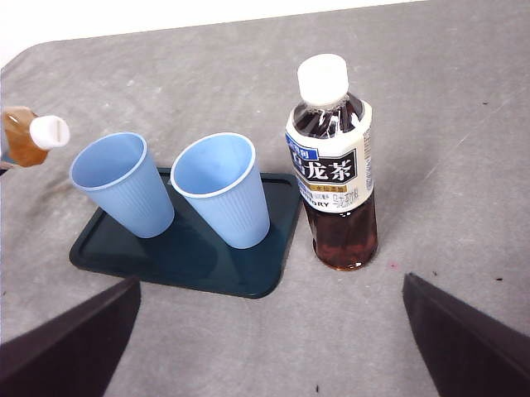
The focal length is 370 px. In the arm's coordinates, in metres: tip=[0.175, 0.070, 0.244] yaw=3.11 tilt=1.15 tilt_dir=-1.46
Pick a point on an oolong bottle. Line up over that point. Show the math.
Oolong bottle: at (334, 165)
Where the gripper would land: below the image
Error right in the image: about 0.023 m
Error up in the image: about 0.127 m
Image right, in the arm's axes = (cos(yaw), sin(yaw)) = (cos(3.11), sin(3.11)) = (-1.000, 0.032)
Image up, in the arm's axes = (-sin(yaw), cos(yaw)) = (-0.032, -1.000)
Move = error right * image right + error up * image up = 0.023 * (-1.000, 0.032) + 0.127 * (-0.032, -1.000) = (-0.027, -0.126) m
Target = tip + move = (0.175, 0.070) + (-0.027, -0.126) = (0.148, -0.056) m
Length of the move = sqrt((-0.027)^2 + (-0.126)^2) = 0.129 m
Lined up to begin with (within 0.02 m)? 0.129 >= 0.02, so no
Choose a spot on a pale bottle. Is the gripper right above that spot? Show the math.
Pale bottle: at (32, 137)
Where the gripper would land: below the image
Error right in the image: about -0.271 m
Error up in the image: about 0.243 m
Image right, in the arm's axes = (cos(yaw), sin(yaw)) = (cos(3.11), sin(3.11)) = (-1.000, 0.032)
Image up, in the arm's axes = (-sin(yaw), cos(yaw)) = (-0.032, -1.000)
Move = error right * image right + error up * image up = -0.271 * (-1.000, 0.032) + 0.243 * (-0.032, -1.000) = (0.263, -0.252) m
Target = tip + move = (0.175, 0.070) + (0.263, -0.252) = (0.438, -0.182) m
Length of the move = sqrt(0.263^2 + (-0.252)^2) = 0.364 m
Lined up (within 0.02 m)? 0.364 >= 0.02, so no
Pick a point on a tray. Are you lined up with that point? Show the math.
Tray: at (208, 268)
Where the gripper would land: below the image
Error right in the image: about -0.132 m
Error up in the image: about 0.157 m
Image right, in the arm's axes = (cos(yaw), sin(yaw)) = (cos(3.11), sin(3.11)) = (-1.000, 0.032)
Image up, in the arm's axes = (-sin(yaw), cos(yaw)) = (-0.032, -1.000)
Move = error right * image right + error up * image up = -0.132 * (-1.000, 0.032) + 0.157 * (-0.032, -1.000) = (0.127, -0.161) m
Target = tip + move = (0.175, 0.070) + (0.127, -0.161) = (0.302, -0.091) m
Length of the move = sqrt(0.127^2 + (-0.161)^2) = 0.205 m
Lined up (within 0.02 m)? 0.205 >= 0.02, so no
